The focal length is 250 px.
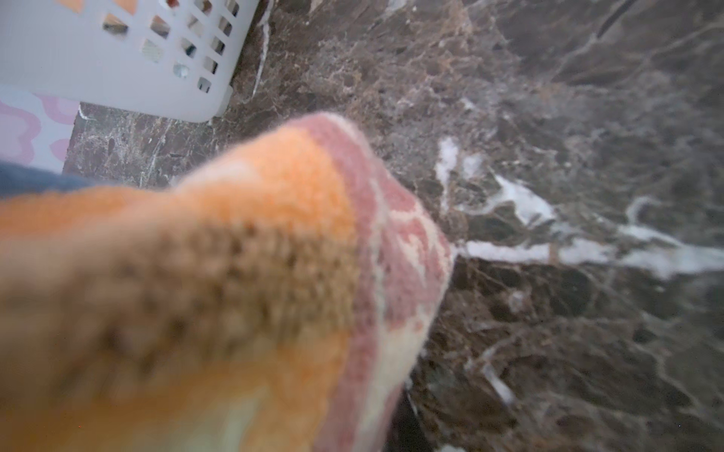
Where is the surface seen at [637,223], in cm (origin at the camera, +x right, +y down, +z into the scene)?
(7.7, -0.1, 7.0)

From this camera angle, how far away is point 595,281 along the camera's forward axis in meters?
0.073

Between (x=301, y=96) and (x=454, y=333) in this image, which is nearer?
(x=454, y=333)

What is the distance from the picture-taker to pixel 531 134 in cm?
8.4

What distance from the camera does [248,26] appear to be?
151mm

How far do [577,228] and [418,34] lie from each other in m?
0.093

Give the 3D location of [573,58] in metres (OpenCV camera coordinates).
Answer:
(0.068, -0.050, 0.081)

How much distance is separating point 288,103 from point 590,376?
16.2 centimetres

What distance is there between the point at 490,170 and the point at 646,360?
64mm

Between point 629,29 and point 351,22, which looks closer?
point 629,29

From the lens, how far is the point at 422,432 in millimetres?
89

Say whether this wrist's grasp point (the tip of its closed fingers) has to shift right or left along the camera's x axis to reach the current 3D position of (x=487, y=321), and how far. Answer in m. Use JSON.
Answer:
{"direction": "right", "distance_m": 0.043}

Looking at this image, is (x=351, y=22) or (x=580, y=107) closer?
(x=580, y=107)

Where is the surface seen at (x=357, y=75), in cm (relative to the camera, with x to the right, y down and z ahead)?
(-0.1, -6.7, 12.0)

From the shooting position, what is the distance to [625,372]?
0.068m

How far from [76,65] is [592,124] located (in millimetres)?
181

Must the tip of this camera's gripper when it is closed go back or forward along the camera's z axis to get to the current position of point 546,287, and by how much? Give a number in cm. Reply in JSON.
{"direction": "back", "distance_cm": 1.7}

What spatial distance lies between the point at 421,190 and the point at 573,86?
55 millimetres

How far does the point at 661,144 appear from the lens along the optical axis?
70 millimetres

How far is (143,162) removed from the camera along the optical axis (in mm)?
213

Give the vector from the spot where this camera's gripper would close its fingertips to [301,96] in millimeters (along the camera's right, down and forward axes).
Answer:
(-31, -115, 41)

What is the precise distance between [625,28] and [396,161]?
7.7cm

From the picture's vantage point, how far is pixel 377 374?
6.9 centimetres

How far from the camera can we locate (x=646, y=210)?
0.069 meters

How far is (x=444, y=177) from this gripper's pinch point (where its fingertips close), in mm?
75
